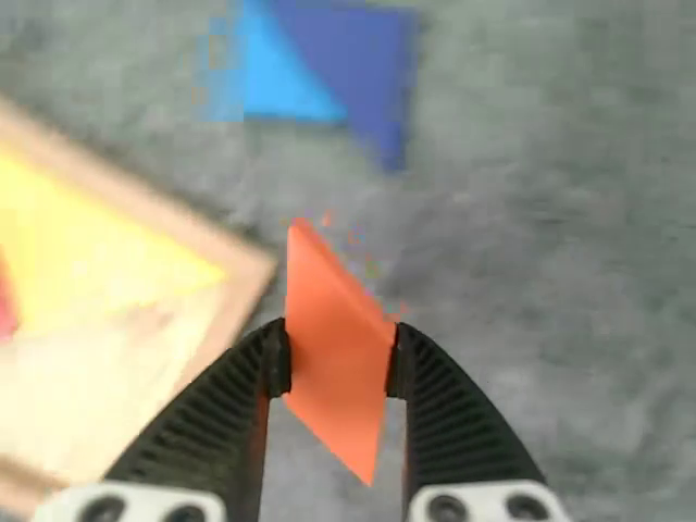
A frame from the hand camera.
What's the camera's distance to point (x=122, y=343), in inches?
6.6 inches.
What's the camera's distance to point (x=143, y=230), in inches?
6.2 inches.
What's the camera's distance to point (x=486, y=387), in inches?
7.1 inches.
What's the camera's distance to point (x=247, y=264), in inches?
6.3 inches.
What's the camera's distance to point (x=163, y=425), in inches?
3.5 inches.
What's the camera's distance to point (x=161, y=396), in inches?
6.8 inches.
